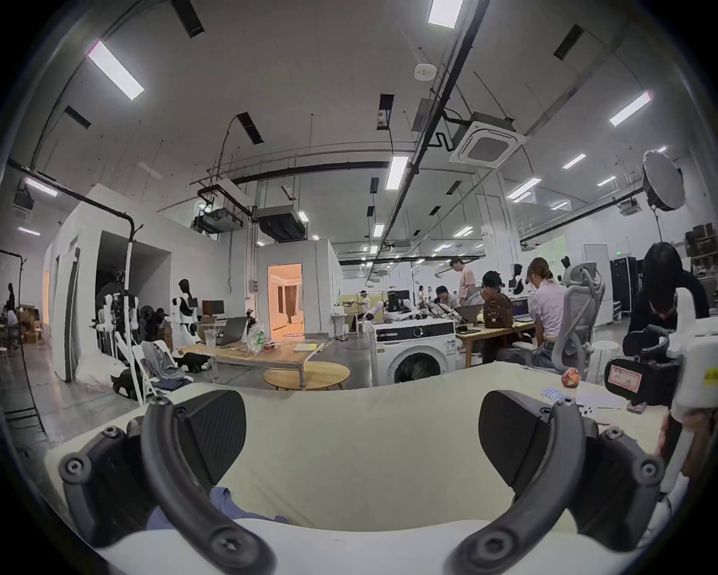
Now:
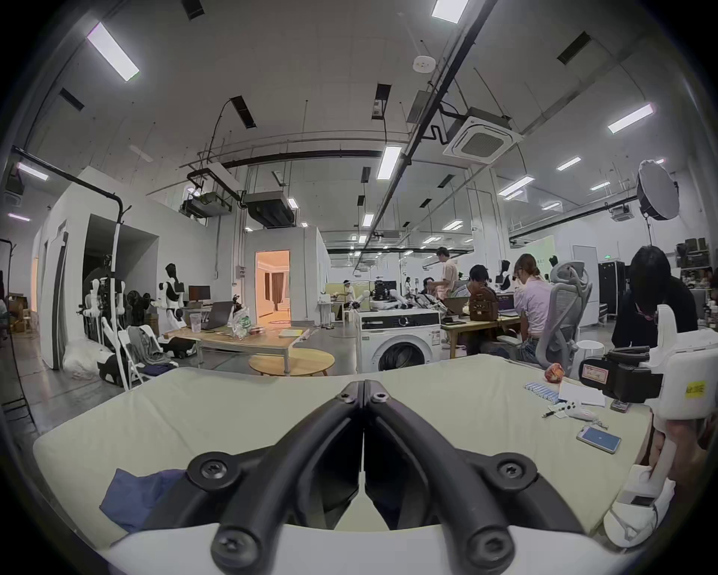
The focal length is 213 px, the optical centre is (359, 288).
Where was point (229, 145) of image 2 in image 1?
[238, 161]
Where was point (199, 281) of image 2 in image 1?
[212, 296]
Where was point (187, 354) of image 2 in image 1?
[202, 368]
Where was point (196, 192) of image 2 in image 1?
[207, 208]
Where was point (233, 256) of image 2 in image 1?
[245, 271]
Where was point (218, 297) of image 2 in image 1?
[231, 312]
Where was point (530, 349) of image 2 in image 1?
[546, 354]
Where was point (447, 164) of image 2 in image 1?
[454, 170]
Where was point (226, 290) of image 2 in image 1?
[239, 304]
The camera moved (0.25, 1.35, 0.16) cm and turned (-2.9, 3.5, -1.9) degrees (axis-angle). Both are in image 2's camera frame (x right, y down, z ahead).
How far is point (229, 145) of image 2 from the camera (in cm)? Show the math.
In image 1: (238, 161)
Lens distortion: too large to triangulate
Depth: about 430.4 cm
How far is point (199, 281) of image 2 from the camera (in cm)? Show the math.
In image 1: (212, 296)
Lens distortion: too large to triangulate
Depth: about 452.6 cm
